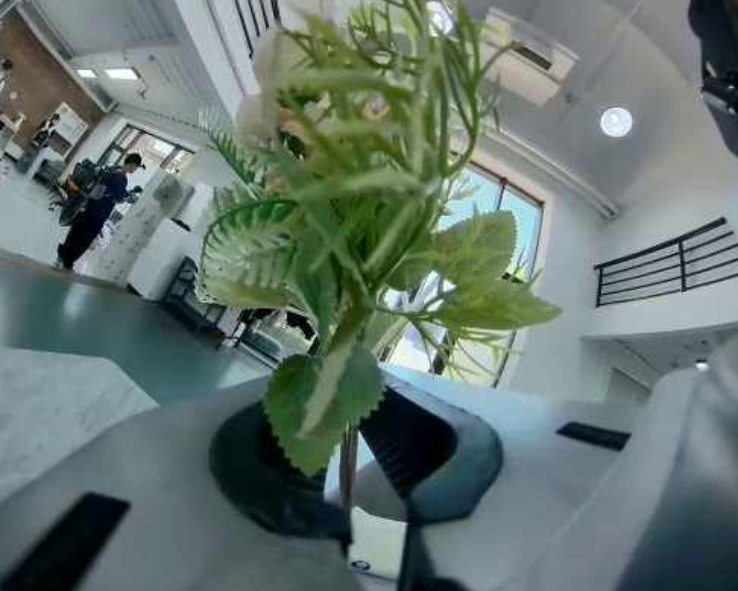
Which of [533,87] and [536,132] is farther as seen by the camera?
[536,132]

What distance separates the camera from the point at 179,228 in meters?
2.245

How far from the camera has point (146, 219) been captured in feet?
7.238

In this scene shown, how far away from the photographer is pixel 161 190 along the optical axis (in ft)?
7.279

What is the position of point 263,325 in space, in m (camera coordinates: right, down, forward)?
(-1.484, 0.465, 3.095)

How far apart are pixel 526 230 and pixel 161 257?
5.604 m

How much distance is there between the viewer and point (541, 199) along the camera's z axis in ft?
11.936

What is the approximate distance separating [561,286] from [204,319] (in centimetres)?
520.9

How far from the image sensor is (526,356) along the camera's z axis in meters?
2.999

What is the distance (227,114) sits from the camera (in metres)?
1.795

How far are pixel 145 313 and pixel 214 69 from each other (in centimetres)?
264.3

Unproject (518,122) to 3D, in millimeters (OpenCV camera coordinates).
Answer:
(2784, -2953, 3026)

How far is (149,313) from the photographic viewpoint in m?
1.928

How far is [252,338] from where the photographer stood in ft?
9.990

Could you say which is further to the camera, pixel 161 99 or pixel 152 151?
pixel 152 151

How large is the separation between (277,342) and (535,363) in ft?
12.302

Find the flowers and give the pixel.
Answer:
(357, 198)

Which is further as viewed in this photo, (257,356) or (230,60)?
(257,356)
